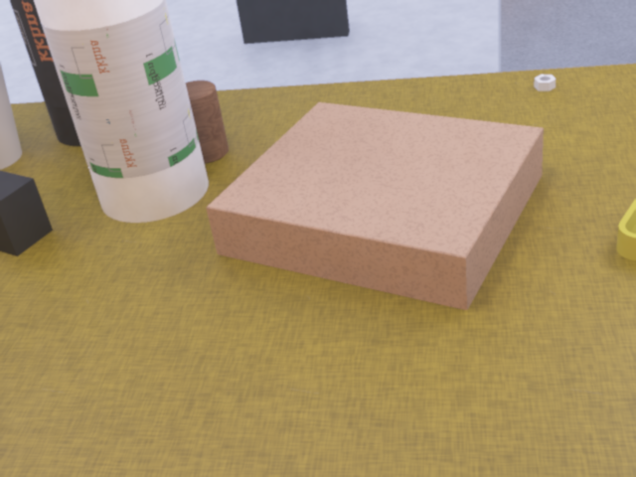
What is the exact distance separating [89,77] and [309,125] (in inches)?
6.71

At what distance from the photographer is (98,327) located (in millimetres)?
529

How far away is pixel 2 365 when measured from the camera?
510 mm

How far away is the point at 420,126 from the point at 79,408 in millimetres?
316

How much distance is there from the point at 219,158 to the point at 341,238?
0.721ft

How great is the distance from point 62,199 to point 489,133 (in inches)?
13.78

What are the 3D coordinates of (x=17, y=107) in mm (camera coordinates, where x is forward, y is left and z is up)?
(848, 313, 136)

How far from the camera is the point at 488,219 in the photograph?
503mm

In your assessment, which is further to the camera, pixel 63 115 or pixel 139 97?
pixel 63 115

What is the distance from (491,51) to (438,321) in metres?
2.454

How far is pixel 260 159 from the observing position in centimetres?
60.2

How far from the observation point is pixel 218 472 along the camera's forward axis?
16.47 inches

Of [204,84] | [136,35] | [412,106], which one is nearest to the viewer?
[136,35]

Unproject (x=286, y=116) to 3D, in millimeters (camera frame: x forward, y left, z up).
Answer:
(751, 29, 112)

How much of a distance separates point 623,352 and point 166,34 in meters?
0.369

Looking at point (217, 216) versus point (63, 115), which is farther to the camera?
point (63, 115)

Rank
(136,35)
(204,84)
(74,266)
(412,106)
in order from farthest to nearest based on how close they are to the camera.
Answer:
(412,106) → (204,84) → (74,266) → (136,35)

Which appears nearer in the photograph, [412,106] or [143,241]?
[143,241]

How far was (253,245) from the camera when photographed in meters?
0.556

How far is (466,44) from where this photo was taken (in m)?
2.865

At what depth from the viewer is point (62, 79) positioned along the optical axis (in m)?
0.582

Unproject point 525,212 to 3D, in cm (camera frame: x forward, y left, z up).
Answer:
(57.6, -14.7, 1.9)

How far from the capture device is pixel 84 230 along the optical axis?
2.070 ft
